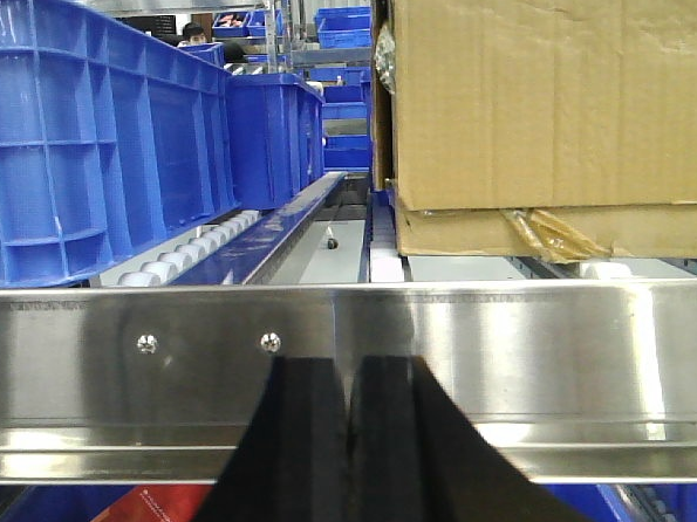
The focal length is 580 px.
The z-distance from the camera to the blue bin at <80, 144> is 34.1 cm.
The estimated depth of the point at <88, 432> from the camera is 28.5 cm.
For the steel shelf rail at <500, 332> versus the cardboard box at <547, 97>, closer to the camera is the steel shelf rail.
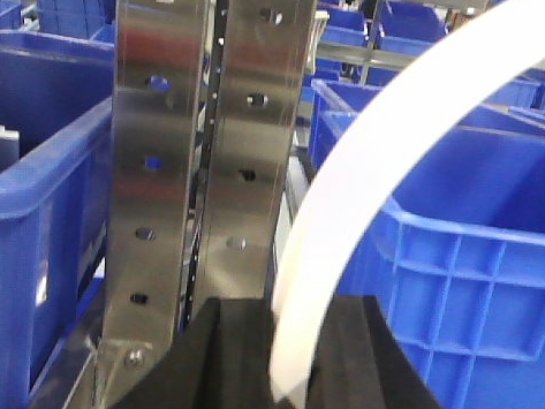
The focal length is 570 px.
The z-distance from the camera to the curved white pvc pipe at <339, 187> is 10.1 cm.
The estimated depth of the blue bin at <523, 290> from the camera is 34.2 cm.
